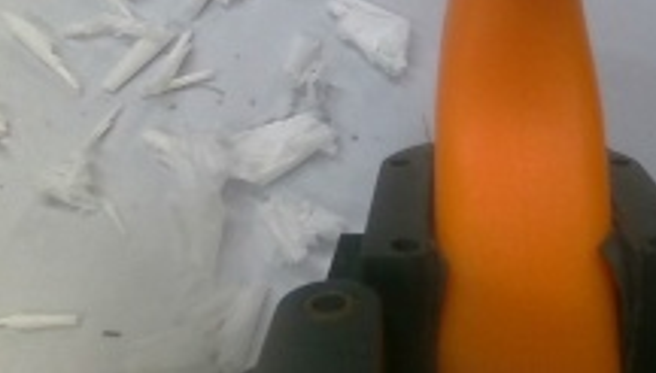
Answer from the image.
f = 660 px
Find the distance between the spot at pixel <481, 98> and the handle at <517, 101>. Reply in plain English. About 0.5 cm.
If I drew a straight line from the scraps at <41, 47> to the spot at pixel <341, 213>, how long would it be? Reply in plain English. Looks like 12.4 cm.
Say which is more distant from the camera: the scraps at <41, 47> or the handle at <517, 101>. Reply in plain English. The scraps.
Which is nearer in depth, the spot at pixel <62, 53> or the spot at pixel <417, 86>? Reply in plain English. Closer: the spot at pixel <417, 86>
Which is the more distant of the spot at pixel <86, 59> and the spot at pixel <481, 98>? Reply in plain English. The spot at pixel <86, 59> is further away.
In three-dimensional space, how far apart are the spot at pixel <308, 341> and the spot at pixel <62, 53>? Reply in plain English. Somewhere around 19.5 cm.
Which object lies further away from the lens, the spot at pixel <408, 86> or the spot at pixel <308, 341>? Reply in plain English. The more distant is the spot at pixel <408, 86>.
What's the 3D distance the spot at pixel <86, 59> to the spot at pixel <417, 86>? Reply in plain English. Somewhere around 11.1 cm.
